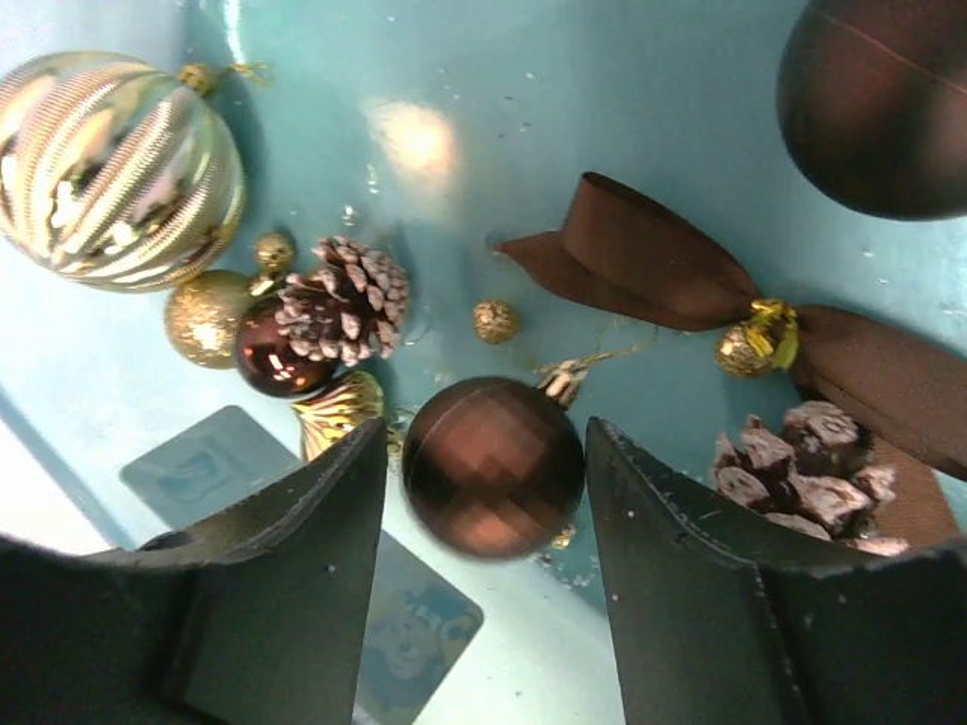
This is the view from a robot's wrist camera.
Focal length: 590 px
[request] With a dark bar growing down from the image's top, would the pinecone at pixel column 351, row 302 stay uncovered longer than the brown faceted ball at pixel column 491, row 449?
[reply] no
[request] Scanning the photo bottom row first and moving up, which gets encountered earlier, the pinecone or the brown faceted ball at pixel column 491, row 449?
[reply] the brown faceted ball
